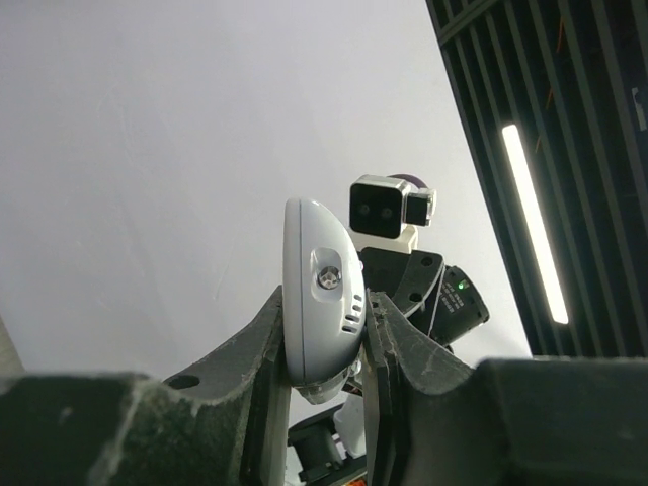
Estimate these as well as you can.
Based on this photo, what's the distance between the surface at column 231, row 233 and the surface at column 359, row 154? Roughly 29.9 cm in a straight line.
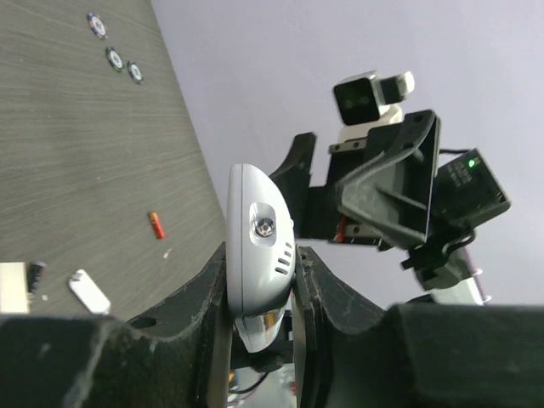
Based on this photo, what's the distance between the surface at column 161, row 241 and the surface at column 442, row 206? Roughly 41.4 cm in a straight line.
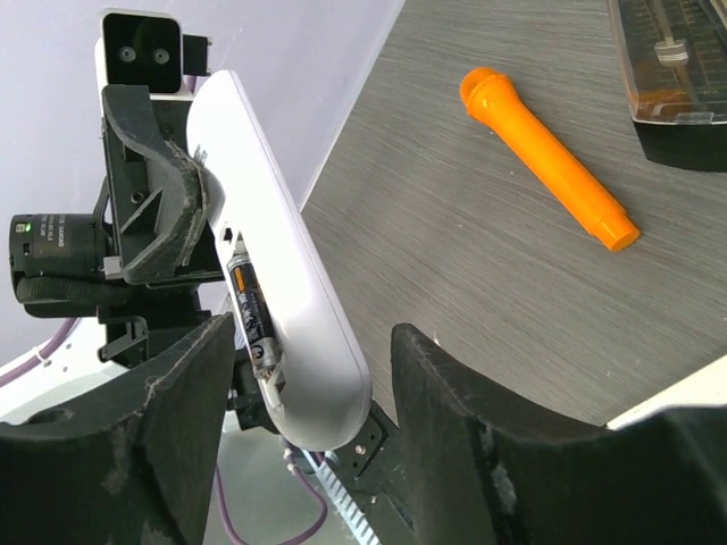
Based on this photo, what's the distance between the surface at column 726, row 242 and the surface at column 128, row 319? Roughly 42.7 cm in a straight line.
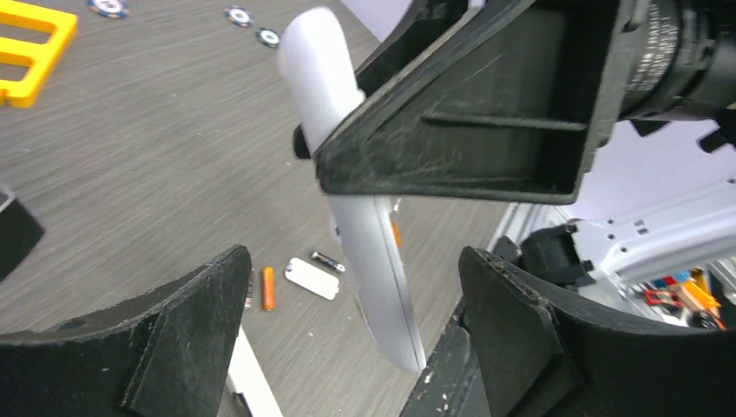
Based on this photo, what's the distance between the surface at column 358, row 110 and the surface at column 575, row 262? Roughly 41.4 cm in a straight line.
